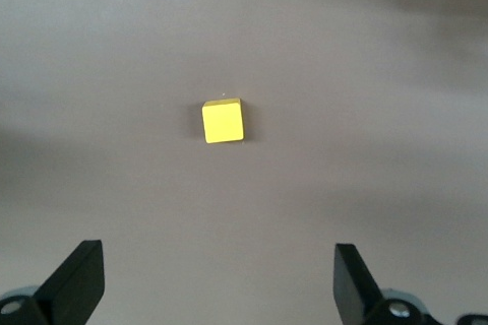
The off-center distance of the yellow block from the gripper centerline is 2.0 centimeters left.
